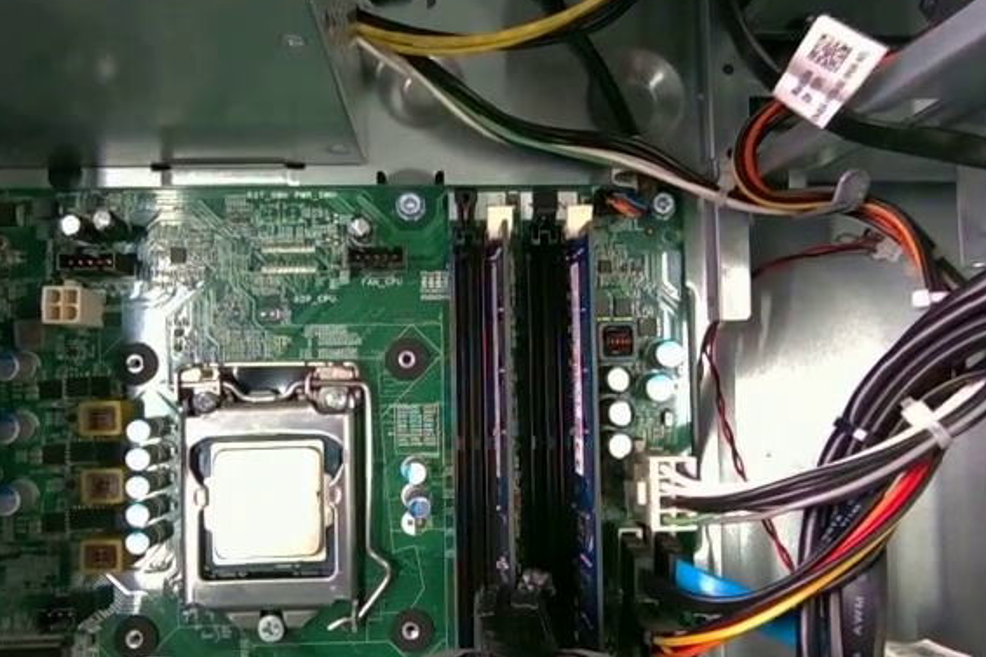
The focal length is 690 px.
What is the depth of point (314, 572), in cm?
18.6
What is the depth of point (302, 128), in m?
0.176
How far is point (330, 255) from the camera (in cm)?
19.5
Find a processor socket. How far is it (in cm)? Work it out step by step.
Pixel: (269, 502)
Edge pixels: (262, 441), (267, 563)
Span in the image = sqrt((267 - 262)^2 + (563 - 441)^2) = 122 px
Actual span: about 3.3 cm
Distance = focal length * actual span / span in the image = 690 * 3.3 / 122 = 18.7 cm
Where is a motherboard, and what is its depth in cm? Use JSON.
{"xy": [279, 269], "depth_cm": 19.4}
